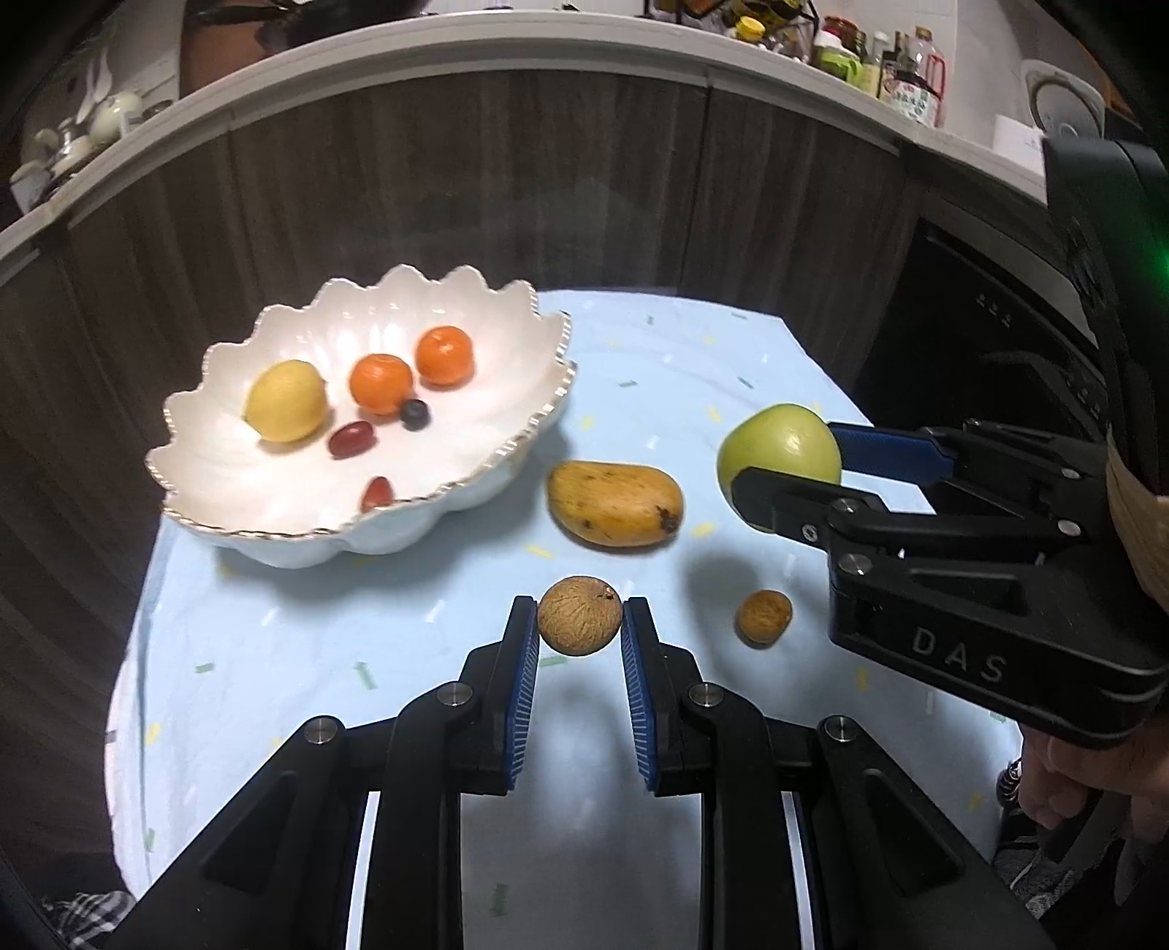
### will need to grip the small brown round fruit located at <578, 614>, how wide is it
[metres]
Roughly 0.022 m.

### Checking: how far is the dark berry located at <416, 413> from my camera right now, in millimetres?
Roughly 277 mm.

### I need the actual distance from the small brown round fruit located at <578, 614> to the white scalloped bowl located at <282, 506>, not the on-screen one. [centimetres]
Roughly 22.1 cm.

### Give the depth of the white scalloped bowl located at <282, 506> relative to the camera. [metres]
Roughly 0.232 m.

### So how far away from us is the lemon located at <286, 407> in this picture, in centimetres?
Roughly 23.9 cm.

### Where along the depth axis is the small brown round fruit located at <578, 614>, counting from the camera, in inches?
Roughly 4.3 in.

